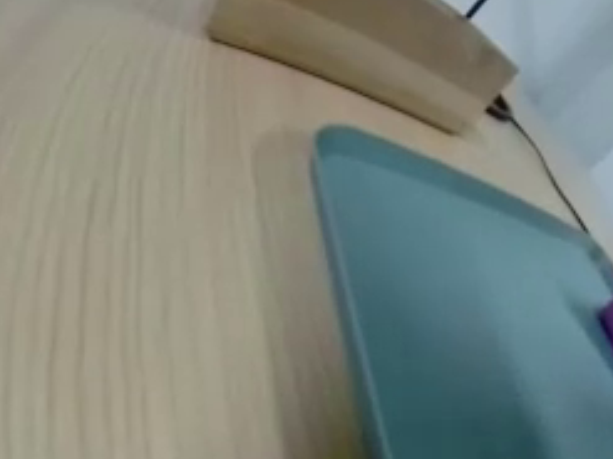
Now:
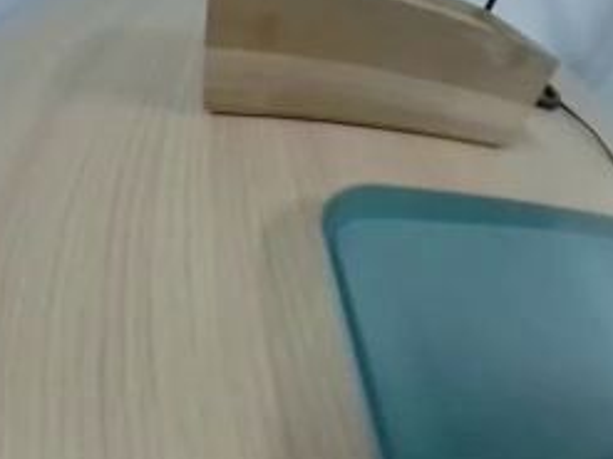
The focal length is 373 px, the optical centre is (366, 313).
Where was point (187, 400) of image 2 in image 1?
[171, 256]
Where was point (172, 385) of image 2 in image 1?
[158, 242]
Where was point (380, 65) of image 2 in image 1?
[371, 36]
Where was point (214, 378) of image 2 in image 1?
[198, 244]
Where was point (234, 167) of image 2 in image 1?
[228, 88]
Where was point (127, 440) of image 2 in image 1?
[110, 278]
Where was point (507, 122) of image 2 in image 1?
[465, 115]
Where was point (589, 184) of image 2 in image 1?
[526, 186]
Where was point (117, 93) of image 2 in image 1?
[125, 2]
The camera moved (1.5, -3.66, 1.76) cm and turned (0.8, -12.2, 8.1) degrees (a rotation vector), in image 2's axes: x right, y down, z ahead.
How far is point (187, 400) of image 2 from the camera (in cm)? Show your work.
In image 1: (171, 256)
Lens distortion: too large to triangulate
Estimated depth ≈ 10.7 cm
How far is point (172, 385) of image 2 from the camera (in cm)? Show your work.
In image 1: (158, 242)
Lens distortion: too large to triangulate
Estimated depth ≈ 10.8 cm
